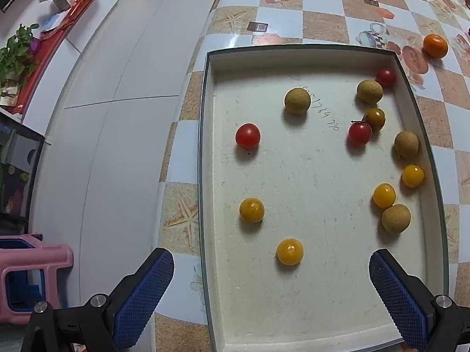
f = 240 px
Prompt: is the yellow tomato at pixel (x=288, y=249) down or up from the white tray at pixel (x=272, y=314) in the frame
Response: up

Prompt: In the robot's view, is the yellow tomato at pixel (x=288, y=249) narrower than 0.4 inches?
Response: No

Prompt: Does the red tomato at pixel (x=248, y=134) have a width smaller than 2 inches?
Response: Yes

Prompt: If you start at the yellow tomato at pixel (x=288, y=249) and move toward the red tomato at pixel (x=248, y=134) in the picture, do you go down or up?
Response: up

